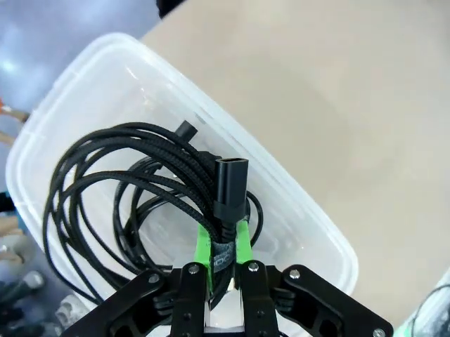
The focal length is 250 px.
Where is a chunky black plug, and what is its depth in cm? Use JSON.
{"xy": [232, 171], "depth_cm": 12.9}
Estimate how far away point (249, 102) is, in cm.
30.8
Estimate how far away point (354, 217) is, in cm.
29.5
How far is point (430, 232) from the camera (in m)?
0.29
